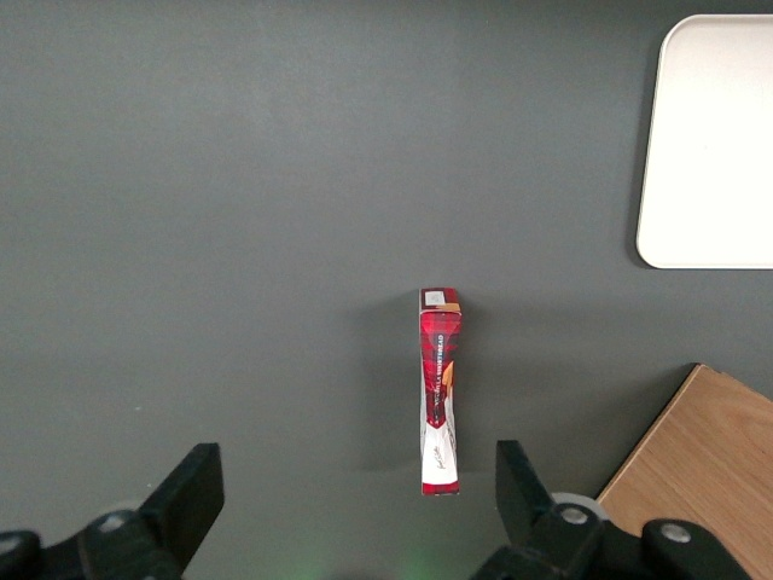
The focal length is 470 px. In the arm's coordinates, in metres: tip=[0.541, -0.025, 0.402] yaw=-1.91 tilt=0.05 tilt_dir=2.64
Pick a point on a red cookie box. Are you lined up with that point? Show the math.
Red cookie box: pixel (440, 394)
Where the gripper would land: (380, 268)
Gap right in the picture ≈ 0.061 m
Gap up in the picture ≈ -0.112 m
Picture right, in the arm's axes = (cos(yaw), sin(yaw)) = (cos(-1.91), sin(-1.91)) = (-0.333, -0.943)
Picture up, in the arm's axes = (-sin(yaw), cos(yaw)) = (0.943, -0.333)
Move = gap right * picture right + gap up * picture up = 0.061 * (-0.333, -0.943) + (-0.112) * (0.943, -0.333) = (-0.126, -0.020) m
Target = tip + move = (0.541, -0.025) + (-0.126, -0.020) = (0.415, -0.045) m
Distance to move = sqrt((-0.126)^2 + (-0.020)^2) = 0.128 m
Lined up (within 0.02 m)? 0.128 >= 0.02, so no
